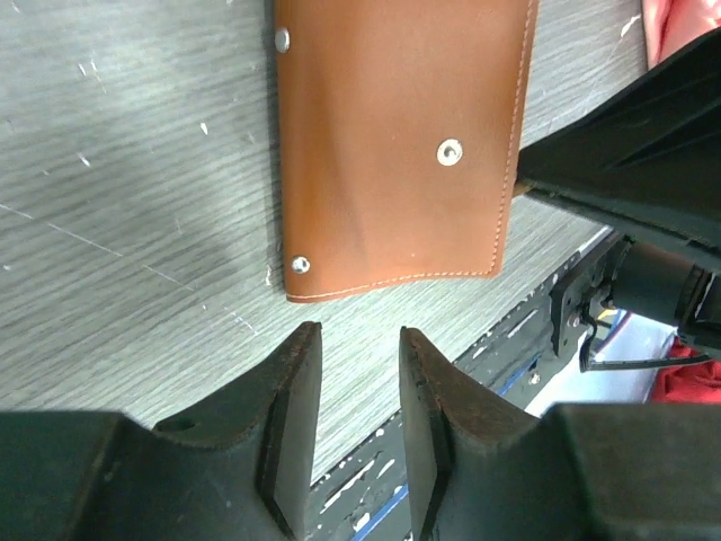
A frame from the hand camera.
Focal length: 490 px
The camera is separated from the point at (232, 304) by 7in.
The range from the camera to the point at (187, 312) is 6in.
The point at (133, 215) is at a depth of 6in.
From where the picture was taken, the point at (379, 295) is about 9in away.
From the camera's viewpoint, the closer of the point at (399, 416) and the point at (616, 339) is the point at (399, 416).
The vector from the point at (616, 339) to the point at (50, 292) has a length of 20in.
